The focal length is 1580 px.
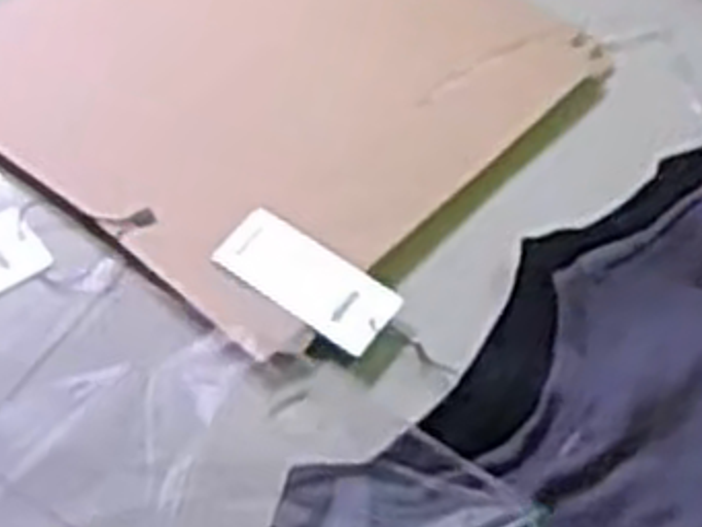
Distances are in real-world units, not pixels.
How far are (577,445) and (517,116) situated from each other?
0.194 meters

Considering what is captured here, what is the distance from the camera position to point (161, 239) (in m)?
0.786

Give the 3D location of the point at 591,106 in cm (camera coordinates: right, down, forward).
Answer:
(13.4, -8.8, 88.0)

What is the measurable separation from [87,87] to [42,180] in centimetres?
6.6

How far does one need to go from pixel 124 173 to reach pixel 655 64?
30.9cm

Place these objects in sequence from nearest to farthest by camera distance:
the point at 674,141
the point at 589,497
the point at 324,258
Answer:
1. the point at 589,497
2. the point at 324,258
3. the point at 674,141

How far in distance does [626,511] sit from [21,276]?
312 mm

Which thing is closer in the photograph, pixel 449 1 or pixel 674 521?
pixel 674 521

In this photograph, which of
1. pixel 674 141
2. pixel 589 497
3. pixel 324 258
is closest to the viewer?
pixel 589 497

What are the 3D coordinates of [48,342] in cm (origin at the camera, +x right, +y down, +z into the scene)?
(-14.6, 3.8, 75.9)

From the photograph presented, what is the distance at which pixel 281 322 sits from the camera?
0.768 metres

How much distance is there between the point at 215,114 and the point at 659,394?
0.895 ft

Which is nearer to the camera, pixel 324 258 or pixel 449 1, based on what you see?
pixel 324 258

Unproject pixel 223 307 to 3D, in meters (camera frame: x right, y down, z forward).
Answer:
(-0.062, 0.022, 0.771)

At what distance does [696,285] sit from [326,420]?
0.200 meters

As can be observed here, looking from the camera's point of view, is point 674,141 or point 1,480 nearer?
point 1,480

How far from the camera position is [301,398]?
75.0 centimetres

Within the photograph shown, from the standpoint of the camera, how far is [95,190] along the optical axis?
79.7cm

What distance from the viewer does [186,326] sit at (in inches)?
30.19

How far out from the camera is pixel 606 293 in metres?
0.781

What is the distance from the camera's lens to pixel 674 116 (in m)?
0.875

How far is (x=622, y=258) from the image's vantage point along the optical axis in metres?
0.790

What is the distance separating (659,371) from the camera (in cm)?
76.2
